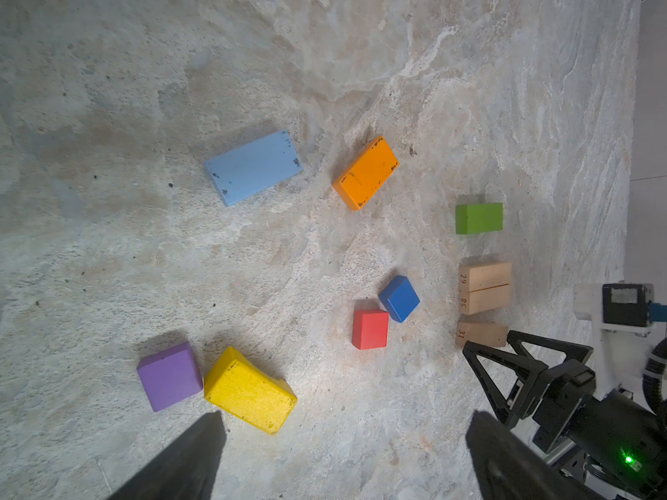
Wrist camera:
Input: To be placed on the blue wooden cube seen at (245, 171), does the yellow brick seen at (259, 398) have to go down or up in the frame?
Output: up
Input: From where the camera sits, is the green brick seen at (475, 219) farther or closer than the yellow brick seen at (259, 398)?
Output: farther
Input: Should the green brick seen at (475, 219) go left or right if it is to be horizontally centred in this photo?
Output: left
Input: Down or up: in the picture, where is the yellow brick seen at (259, 398) compared with the green brick seen at (475, 219)?
Output: down
